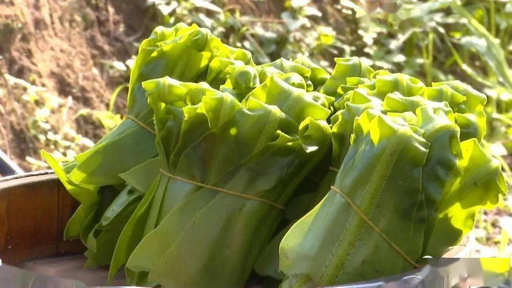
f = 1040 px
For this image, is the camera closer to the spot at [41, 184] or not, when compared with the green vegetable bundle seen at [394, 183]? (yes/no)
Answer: no
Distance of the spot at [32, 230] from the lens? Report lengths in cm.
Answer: 131.3 centimetres
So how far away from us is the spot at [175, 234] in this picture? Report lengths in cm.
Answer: 112.4 centimetres
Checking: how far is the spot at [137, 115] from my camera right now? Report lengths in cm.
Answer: 127.9 centimetres
